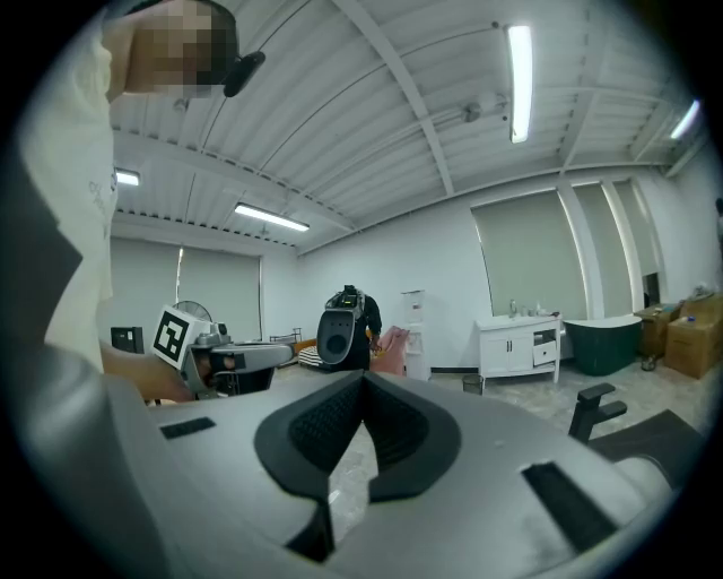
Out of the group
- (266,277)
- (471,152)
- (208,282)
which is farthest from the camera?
(266,277)

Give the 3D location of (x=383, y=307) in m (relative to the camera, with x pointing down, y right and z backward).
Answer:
(0.433, 0.402, -3.132)

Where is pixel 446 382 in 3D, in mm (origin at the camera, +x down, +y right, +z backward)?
(1429, 1223, -2093)

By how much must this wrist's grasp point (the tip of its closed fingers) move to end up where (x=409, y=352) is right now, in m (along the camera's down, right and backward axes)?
(0.975, 0.720, -2.286)

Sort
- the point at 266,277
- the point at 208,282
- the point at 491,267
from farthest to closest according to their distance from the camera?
the point at 266,277, the point at 208,282, the point at 491,267

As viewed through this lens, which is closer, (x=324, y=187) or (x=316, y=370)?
(x=324, y=187)

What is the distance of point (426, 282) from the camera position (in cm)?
272.3

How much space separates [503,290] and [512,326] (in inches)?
27.98

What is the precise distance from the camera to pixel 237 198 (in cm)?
215.5

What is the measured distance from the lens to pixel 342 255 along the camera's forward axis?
3803mm

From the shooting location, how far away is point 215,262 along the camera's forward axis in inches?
119.12

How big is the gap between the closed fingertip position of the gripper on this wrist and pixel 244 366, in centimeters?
16.3

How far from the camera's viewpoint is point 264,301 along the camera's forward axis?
150.11 inches

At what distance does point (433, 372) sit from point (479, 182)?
10.218 ft

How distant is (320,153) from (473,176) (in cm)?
225.8

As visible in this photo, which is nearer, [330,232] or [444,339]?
[444,339]

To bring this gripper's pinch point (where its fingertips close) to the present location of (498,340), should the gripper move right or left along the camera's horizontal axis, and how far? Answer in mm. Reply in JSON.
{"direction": "right", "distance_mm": 1650}

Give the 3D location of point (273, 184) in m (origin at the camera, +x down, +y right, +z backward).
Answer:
(-1.368, -1.217, -1.989)

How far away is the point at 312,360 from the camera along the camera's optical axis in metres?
3.14

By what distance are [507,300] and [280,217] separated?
140.52 inches

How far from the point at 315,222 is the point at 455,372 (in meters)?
3.82

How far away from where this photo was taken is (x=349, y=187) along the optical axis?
2.38 meters

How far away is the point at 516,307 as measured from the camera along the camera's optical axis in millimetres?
1936

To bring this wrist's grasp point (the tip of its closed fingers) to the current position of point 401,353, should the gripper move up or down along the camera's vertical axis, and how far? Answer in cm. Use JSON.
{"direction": "down", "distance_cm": 80.1}

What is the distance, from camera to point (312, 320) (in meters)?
4.23

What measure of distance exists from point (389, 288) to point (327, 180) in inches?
81.61

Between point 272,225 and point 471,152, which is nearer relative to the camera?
point 471,152
